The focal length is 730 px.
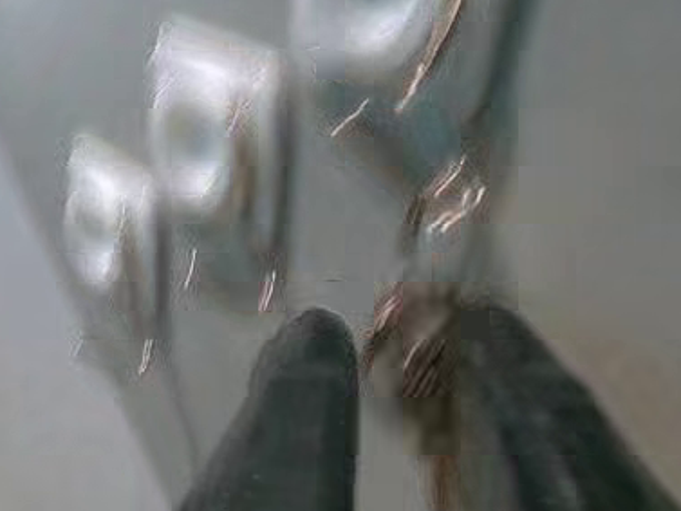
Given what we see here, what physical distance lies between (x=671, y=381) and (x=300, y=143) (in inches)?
3.23

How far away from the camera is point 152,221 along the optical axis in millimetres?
192

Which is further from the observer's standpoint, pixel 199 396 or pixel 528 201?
pixel 199 396

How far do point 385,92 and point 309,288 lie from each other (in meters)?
0.050

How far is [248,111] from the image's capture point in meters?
0.150

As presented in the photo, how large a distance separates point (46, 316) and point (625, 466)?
0.814ft

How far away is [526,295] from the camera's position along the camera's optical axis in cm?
11.7

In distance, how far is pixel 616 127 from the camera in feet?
0.331

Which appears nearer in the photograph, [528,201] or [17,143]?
[528,201]

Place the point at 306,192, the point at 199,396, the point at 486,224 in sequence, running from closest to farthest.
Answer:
the point at 486,224 → the point at 306,192 → the point at 199,396

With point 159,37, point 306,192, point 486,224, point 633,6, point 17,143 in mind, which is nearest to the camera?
point 633,6

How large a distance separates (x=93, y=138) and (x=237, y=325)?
72 mm

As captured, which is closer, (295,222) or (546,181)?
(546,181)

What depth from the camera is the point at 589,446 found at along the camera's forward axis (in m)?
0.068

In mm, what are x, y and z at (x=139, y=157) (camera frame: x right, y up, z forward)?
(-52, 25, 191)

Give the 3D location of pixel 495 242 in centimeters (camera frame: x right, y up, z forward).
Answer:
(2.5, 0.2, 11.9)

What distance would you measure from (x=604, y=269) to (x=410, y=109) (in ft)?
0.134

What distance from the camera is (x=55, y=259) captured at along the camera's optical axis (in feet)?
0.825

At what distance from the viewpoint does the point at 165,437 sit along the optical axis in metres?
0.229

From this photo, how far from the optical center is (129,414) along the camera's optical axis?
0.799 feet

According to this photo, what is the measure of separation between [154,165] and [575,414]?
5.02 inches

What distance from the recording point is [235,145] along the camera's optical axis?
0.498 feet

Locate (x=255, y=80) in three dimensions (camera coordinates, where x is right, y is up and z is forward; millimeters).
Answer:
(-17, 35, 148)
